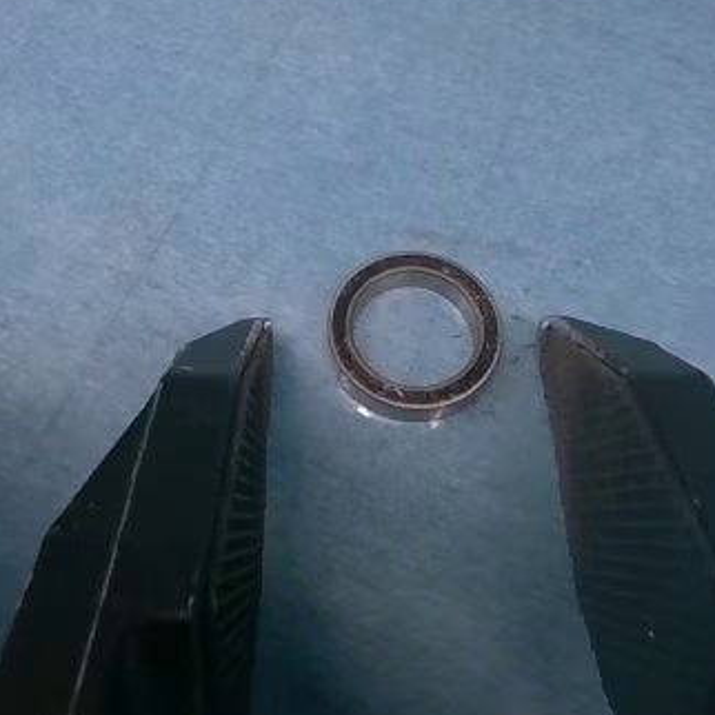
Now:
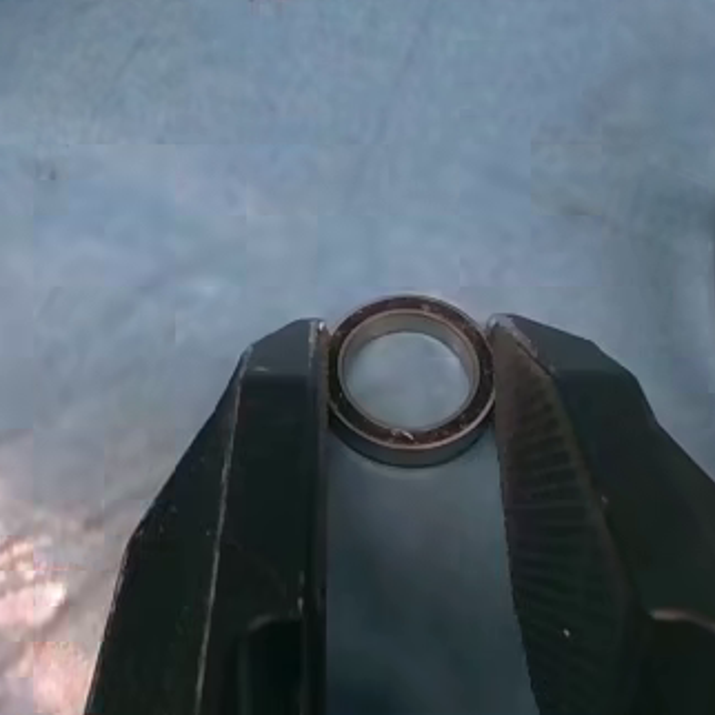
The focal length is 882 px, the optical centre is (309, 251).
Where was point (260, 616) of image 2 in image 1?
on the gripper
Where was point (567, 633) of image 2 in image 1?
on the gripper
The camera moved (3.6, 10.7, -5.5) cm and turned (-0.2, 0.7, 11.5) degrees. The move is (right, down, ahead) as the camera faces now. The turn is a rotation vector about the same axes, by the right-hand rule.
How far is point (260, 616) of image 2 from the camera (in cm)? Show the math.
In image 1: it moves with the camera, so can't triangulate
Estimated depth ≈ 6.2 cm
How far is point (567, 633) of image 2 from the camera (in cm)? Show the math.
In image 1: it moves with the camera, so can't triangulate
Estimated depth ≈ 7.1 cm
